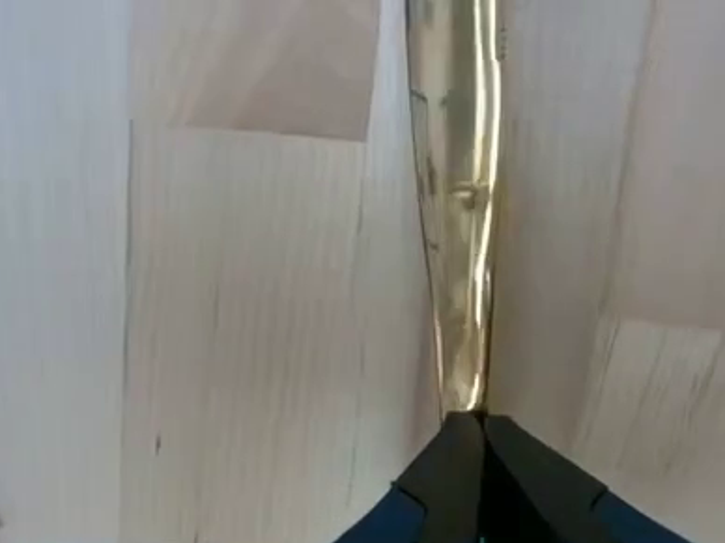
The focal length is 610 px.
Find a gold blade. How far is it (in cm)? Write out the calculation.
Location: (471, 47)
Edge pixels: (421, 207), (494, 207)
Span in pixels = 494 - 421 = 73 px
True span ≈ 1.3 cm
Depth = focal length × true span / span in pixels = 610 × 1.3 / 73 = 10.9 cm
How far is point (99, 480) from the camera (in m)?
0.133
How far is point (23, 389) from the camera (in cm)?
13.2
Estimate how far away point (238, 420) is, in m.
0.125
